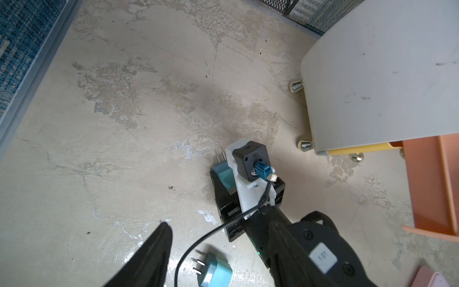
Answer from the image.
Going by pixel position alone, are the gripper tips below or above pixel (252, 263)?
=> above
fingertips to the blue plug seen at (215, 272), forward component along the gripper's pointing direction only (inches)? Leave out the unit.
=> 3.0
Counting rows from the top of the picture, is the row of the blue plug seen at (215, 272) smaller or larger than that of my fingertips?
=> larger
